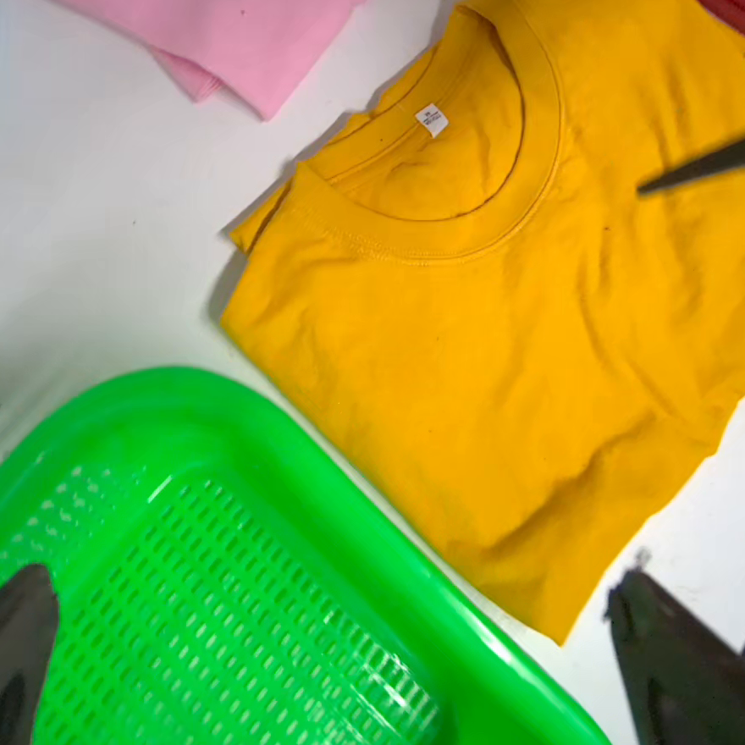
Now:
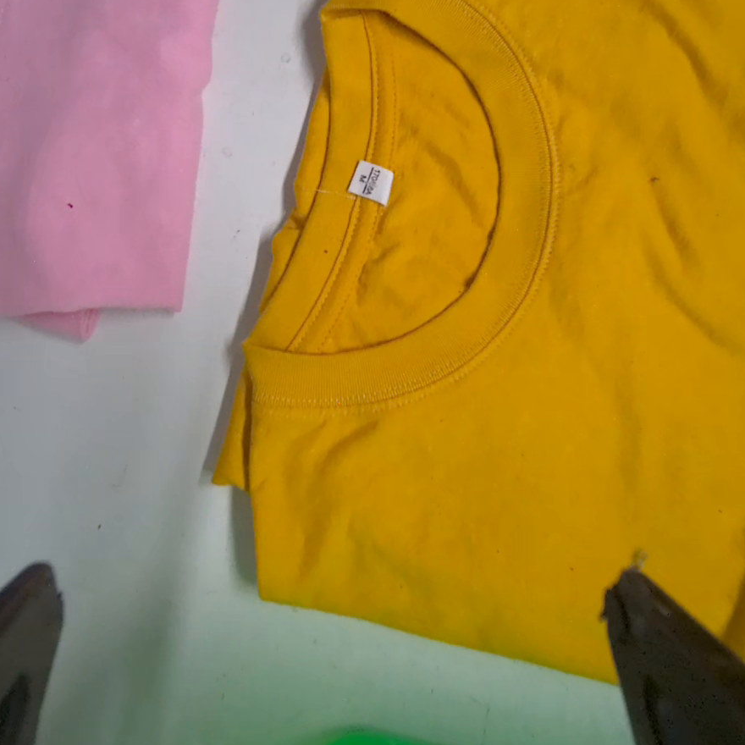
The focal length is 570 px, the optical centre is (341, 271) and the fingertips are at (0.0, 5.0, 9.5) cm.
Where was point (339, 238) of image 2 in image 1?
[394, 137]
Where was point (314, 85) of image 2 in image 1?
[427, 45]
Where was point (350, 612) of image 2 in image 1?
[269, 372]
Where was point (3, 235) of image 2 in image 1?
[191, 4]
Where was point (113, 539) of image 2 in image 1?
[139, 236]
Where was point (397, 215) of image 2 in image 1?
[437, 147]
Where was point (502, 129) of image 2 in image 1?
[528, 141]
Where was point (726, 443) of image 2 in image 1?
[571, 418]
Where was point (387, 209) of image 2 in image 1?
[433, 140]
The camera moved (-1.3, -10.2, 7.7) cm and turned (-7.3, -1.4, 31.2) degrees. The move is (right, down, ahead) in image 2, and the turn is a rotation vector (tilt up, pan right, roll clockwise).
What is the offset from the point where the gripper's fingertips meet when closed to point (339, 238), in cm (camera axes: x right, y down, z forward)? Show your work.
In image 1: (394, 137)
Lens distortion: small
Corrected for the turn = (394, 137) rotated by (7.3, 1.4, -31.2) degrees = (310, 49)
Parallax in y = 49 - 238 = -189 px
Pixels from centre = 49 - 271 = -222 px
Depth = (focal length · move down - pixels from centre · move ahead) / parallax = (570 · (-10.2) - (-222) · 7.7) / (-189) = (-5814 - (-1709.4)) / (-189) = -4104.6 / (-189) = 21.7 cm
Right of the camera = (x - centre x) · depth / focal length = (339 - 341) · 21.7 / 570 = -0.1 cm
Down from the camera = (y - centre y) · depth / focal length = (238 - 271) · 21.7 / 570 = -1.3 cm
From the fingertips = (right, down, depth) - fingertips = (-0.1, -1.3, 21.7) - (0.0, 5.0, 9.5) = (-0.1, -6.3, 12.2) cm
Would closing now pinch that exact spot? no
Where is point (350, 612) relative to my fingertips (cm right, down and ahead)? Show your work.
In image 1: (269, 372)
Lens distortion: small
Corrected for the turn = (269, 372) rotated by (7.3, 1.4, -31.2) degrees = (326, 320)
Parallax in y = 320 - 612 = -292 px
Pixels from centre = 320 - 271 = 49 px
Depth = (focal length · move down - pixels from centre · move ahead) / parallax = (570 · (-10.2) - 49 · 7.7) / (-292) = (-5814 - 377.3) / (-292) = -6191.3 / (-292) = 21.2 cm
Right of the camera ≈ 0.3 cm
Down from the camera ≈ 11.9 cm
From the fingertips = (right, down, depth) - fingertips = (0.3, 11.9, 21.2) - (0.0, 5.0, 9.5) = (0.3, 6.9, 11.7) cm
Would closing now pinch that exact spot? no
